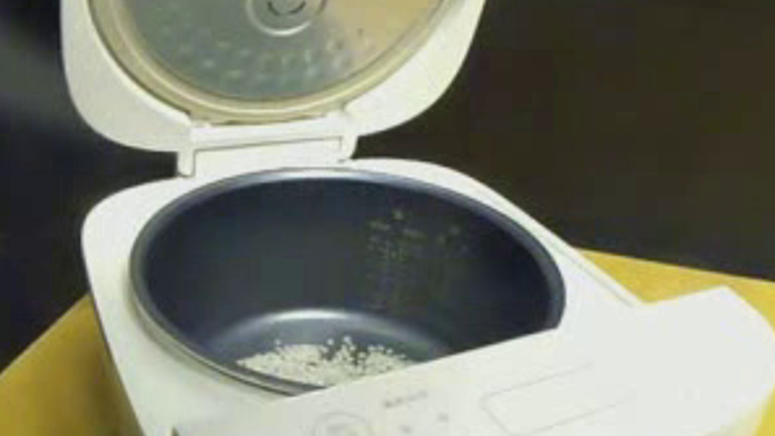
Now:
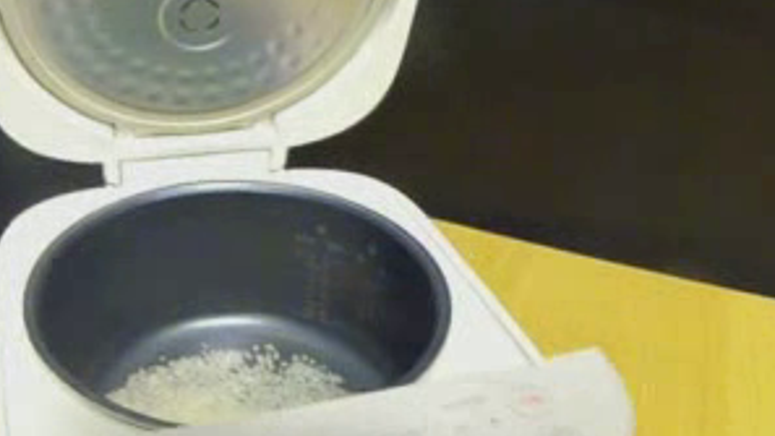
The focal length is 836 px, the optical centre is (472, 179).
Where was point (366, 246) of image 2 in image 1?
[447, 227]
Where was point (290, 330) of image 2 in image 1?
[364, 322]
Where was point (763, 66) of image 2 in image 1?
out of view
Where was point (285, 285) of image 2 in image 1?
[358, 277]
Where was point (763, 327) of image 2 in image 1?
out of view
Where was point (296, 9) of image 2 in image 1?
out of view
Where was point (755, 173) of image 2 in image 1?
out of view
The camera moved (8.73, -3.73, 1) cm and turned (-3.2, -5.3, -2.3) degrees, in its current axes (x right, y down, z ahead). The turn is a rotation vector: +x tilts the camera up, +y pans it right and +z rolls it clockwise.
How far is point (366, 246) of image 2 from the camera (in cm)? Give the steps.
In image 1: (447, 227)
Lens distortion: too large to triangulate
Depth: about 45.5 cm
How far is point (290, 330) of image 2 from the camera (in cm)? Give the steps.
In image 1: (364, 322)
Lens distortion: too large to triangulate
Depth: about 49.1 cm
